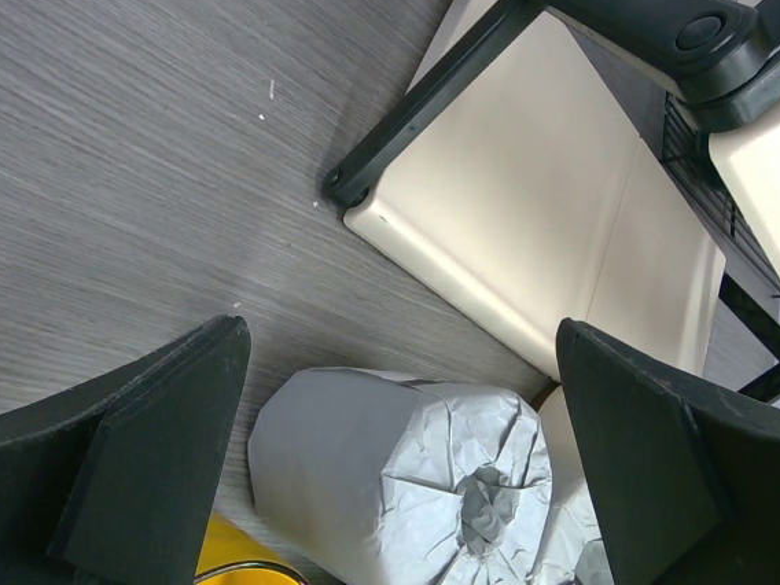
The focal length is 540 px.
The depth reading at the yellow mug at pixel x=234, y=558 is 0.19 m.
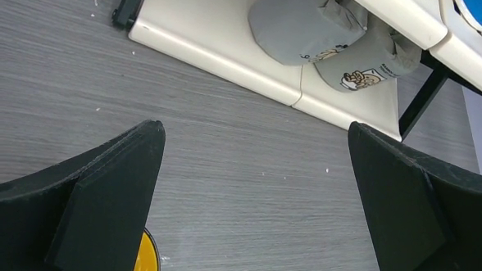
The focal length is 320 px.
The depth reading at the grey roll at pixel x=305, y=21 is 0.36 m.
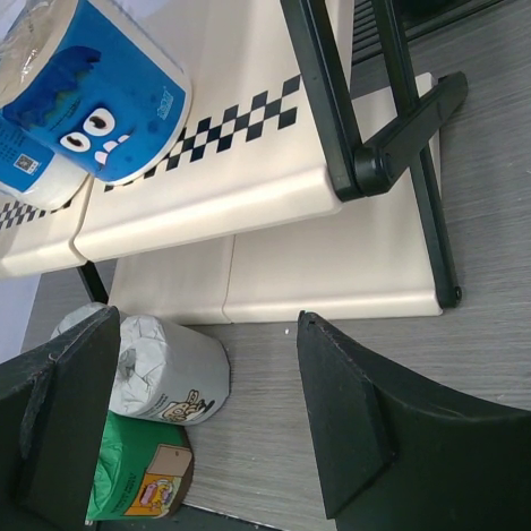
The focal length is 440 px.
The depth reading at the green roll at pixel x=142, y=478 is 0.43 m.
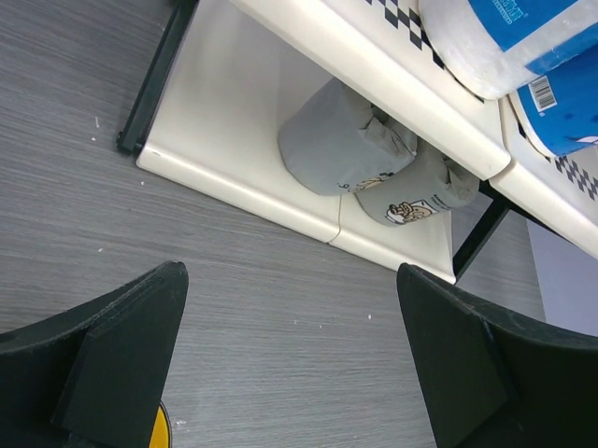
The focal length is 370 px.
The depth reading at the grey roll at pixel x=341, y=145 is 0.35 m.
